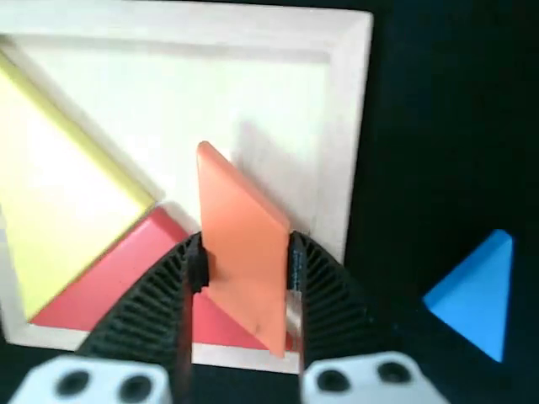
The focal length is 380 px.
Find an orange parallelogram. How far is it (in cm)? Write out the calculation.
Pixel: (245, 245)
Edges: (207, 251), (287, 247)
Size in pixels = √((287 - 207)² + (251 - 247)²) = 80 px
Real size ≈ 2.7 cm
Depth = focal length · real size / size in pixels = 380 · 2.7 / 80 = 12.8 cm
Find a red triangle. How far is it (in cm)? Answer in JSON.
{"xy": [117, 286], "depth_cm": 14.6}
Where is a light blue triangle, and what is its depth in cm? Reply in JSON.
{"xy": [477, 289], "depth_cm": 12.9}
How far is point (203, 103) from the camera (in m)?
0.12
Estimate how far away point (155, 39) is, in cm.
11.5
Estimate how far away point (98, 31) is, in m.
0.12
